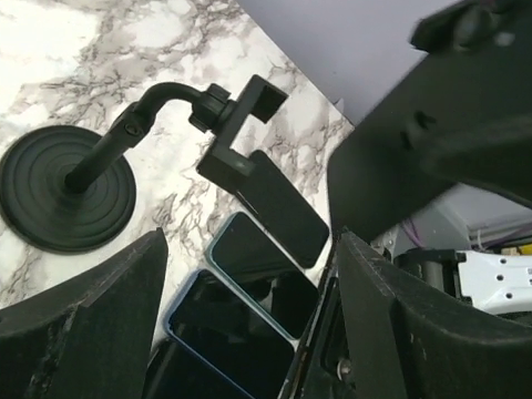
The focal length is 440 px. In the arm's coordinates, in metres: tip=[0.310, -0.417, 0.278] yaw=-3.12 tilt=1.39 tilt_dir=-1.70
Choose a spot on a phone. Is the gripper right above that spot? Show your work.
Phone: pixel (248, 259)
Going straight down, the gripper lands at: (53, 329)
Offset right in the image ≈ 0.176 m
Offset up in the image ≈ 0.086 m
Image right, in the arm's axes = (cos(yaw), sin(yaw)) = (cos(-3.12), sin(-3.12)) = (-1.000, -0.022)
Image up, in the arm's axes = (-sin(yaw), cos(yaw)) = (0.022, -1.000)
Move = offset right · image right + offset up · image up = 0.176 · (-1.000, -0.022) + 0.086 · (0.022, -1.000) = (-0.174, -0.090) m
New position = tip + move = (0.310, -0.417) + (-0.174, -0.090) = (0.136, -0.507) m
Length of the move = √((-0.174)² + (-0.090)²) = 0.196 m
Lined up (within 0.02 m)? 0.196 ≥ 0.02, so no
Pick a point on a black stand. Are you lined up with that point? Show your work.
Black stand: pixel (63, 183)
Going straight down, the gripper lands at: (53, 329)
Offset right in the image ≈ -0.020 m (measured in the arm's xy plane; from this camera angle, the point appears right of the landing spot)
Offset up in the image ≈ 0.111 m
Image right, in the arm's axes = (cos(yaw), sin(yaw)) = (cos(-3.12), sin(-3.12)) = (-1.000, -0.022)
Image up, in the arm's axes = (-sin(yaw), cos(yaw)) = (0.022, -1.000)
Move = offset right · image right + offset up · image up = -0.020 · (-1.000, -0.022) + 0.111 · (0.022, -1.000) = (0.022, -0.111) m
New position = tip + move = (0.310, -0.417) + (0.022, -0.111) = (0.332, -0.528) m
Length of the move = √(0.022² + (-0.111)²) = 0.113 m
Lined up (within 0.02 m)? 0.113 ≥ 0.02, so no
